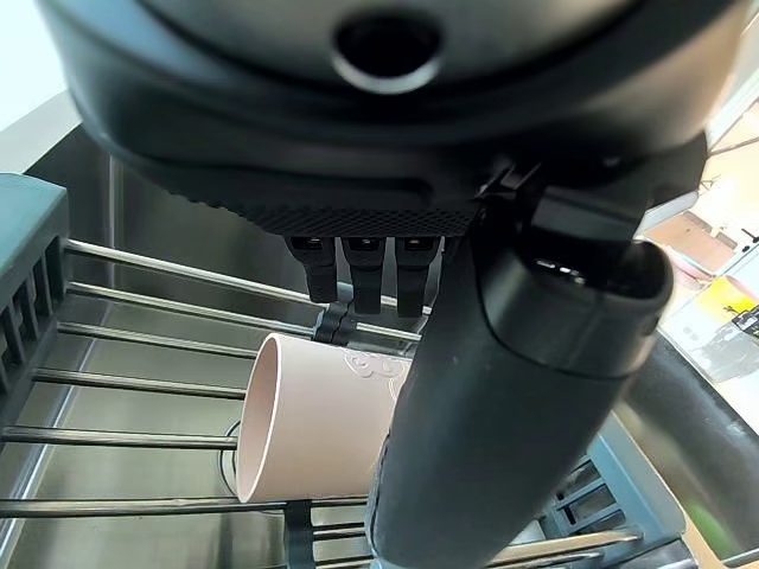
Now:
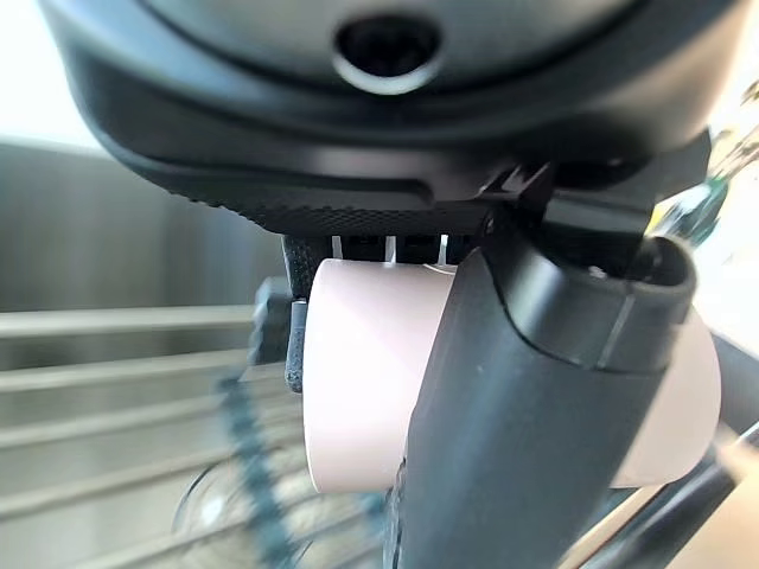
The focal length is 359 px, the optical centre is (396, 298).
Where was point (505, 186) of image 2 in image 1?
on the gripper
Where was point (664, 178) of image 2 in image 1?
on the gripper
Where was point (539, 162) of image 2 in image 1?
on the gripper
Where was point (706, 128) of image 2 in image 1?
on the gripper
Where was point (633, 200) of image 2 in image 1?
on the gripper
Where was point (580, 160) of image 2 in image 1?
on the gripper
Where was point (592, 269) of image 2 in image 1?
on the gripper
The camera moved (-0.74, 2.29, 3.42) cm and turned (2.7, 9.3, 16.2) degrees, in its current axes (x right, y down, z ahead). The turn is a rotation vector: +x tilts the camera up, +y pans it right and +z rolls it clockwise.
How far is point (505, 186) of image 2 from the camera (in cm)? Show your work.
Same point in image 1: it moves with the camera, so can't triangulate
Depth ≈ 5.8 cm
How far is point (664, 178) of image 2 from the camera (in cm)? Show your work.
Same point in image 1: it moves with the camera, so can't triangulate
Depth ≈ 5.3 cm
